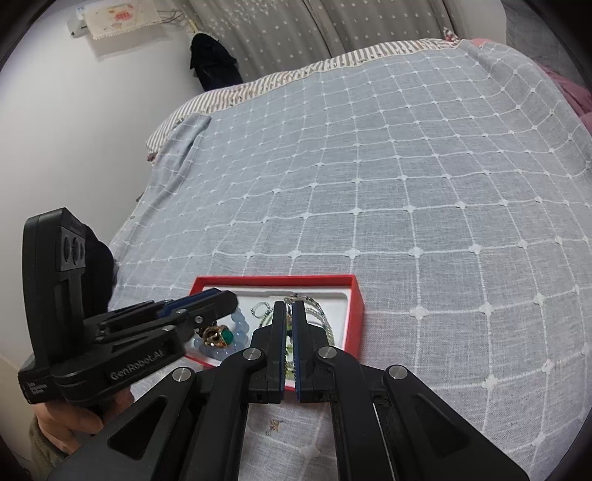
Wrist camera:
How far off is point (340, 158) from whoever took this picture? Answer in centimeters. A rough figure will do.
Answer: 40 centimeters
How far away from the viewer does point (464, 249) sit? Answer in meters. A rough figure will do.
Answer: 0.19 meters
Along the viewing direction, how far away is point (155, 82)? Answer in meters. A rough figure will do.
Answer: 1.44 meters
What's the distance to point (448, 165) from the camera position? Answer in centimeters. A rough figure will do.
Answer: 28 centimeters
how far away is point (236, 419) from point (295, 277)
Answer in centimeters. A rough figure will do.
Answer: 15 centimeters
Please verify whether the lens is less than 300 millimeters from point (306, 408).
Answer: yes
